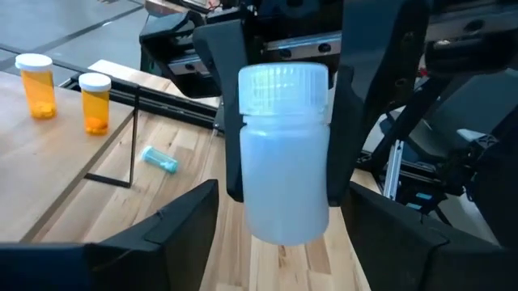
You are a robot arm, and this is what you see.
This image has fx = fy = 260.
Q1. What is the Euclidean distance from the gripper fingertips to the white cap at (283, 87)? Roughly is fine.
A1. 46 mm.

